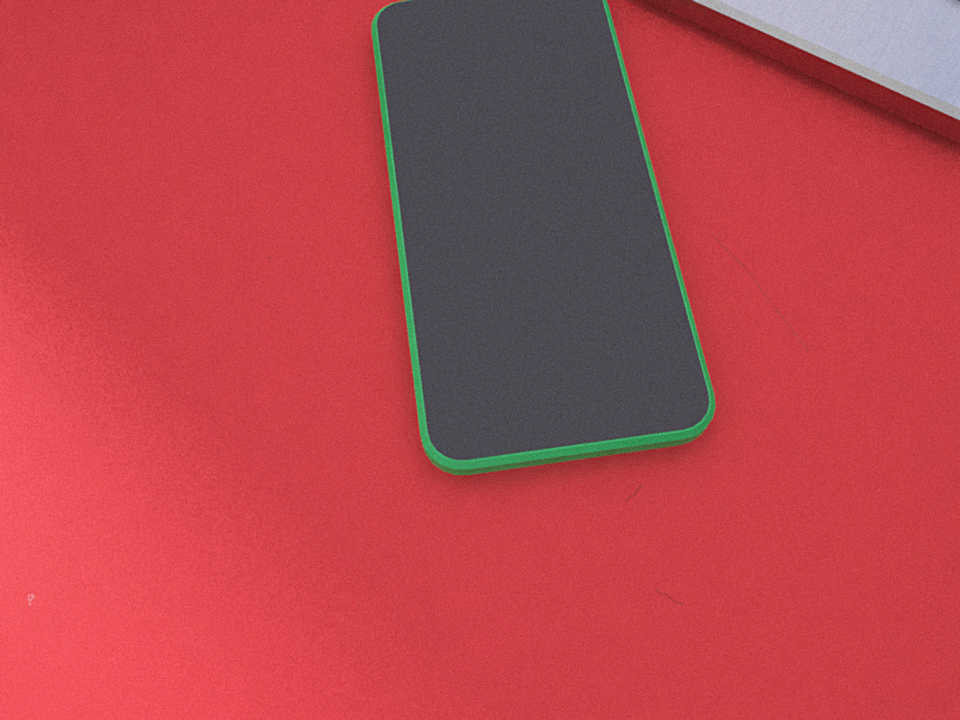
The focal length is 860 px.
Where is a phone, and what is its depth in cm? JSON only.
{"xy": [531, 238], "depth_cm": 24.1}
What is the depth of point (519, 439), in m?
0.22
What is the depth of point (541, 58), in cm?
26.7
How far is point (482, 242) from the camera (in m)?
0.24
